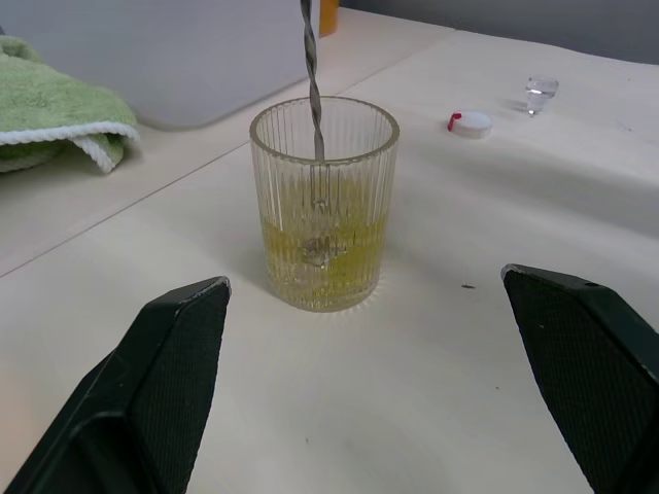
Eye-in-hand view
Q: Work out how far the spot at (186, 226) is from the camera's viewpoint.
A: 28 cm
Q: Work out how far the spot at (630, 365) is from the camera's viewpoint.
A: 6 cm
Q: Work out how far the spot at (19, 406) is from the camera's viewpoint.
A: 18 cm
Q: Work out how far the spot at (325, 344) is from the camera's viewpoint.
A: 21 cm
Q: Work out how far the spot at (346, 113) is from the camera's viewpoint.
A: 21 cm
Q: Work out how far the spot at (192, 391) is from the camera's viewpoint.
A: 8 cm
